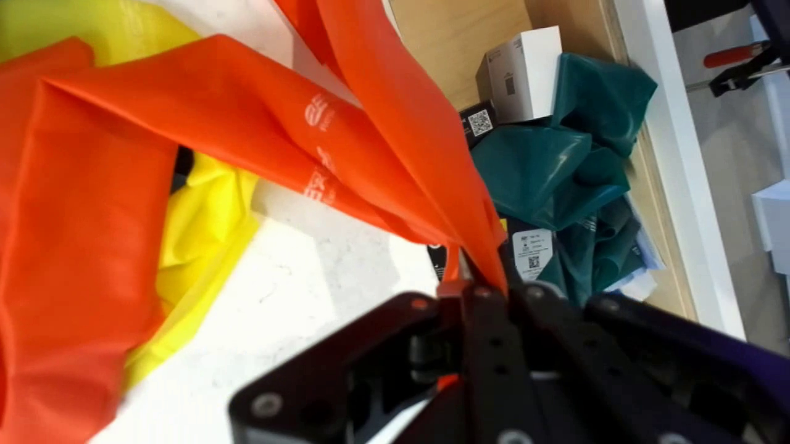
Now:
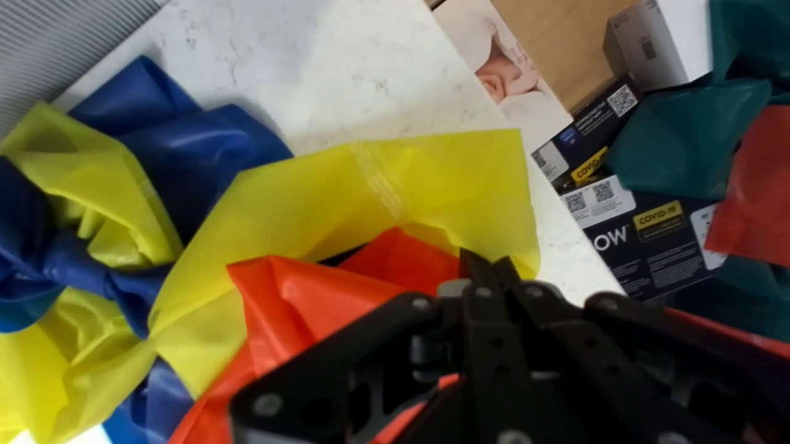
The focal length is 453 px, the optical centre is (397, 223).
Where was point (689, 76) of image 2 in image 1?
[534, 114]
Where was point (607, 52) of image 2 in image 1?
[478, 81]
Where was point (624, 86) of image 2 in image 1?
[484, 111]
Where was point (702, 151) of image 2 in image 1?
[532, 180]
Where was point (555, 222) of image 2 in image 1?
hidden
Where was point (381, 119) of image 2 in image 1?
[236, 31]
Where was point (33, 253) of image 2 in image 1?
out of view
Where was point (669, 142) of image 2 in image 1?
[509, 167]
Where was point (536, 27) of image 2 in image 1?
[424, 38]
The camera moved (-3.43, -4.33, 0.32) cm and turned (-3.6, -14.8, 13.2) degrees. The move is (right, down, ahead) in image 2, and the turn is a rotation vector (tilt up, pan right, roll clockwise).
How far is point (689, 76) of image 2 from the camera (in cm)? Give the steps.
In image 1: (534, 114)
Lens distortion: small
Corrected for the turn = (534, 114) rotated by (3.6, 14.8, -13.2) degrees = (641, 22)
Parallax in y = 22 - 76 = -54 px
Pixels from centre = 22 - 223 = -201 px
Depth = (focal length · move down - pixels from centre · move ahead) / parallax = (453 · (-4.33) - (-201) · 0.32) / (-54) = (-1961.49 - (-64.32)) / (-54) = -1897.17 / (-54) = 35.1 cm
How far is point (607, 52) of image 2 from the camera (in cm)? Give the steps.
In image 1: (478, 81)
Lens distortion: small
Corrected for the turn = (478, 81) rotated by (3.6, 14.8, -13.2) degrees = (567, 6)
Parallax in y = 6 - 52 = -46 px
Pixels from centre = 6 - 223 = -217 px
Depth = (focal length · move down - pixels from centre · move ahead) / parallax = (453 · (-4.33) - (-217) · 0.32) / (-46) = (-1961.49 - (-69.44)) / (-46) = -1892.05 / (-46) = 41.1 cm
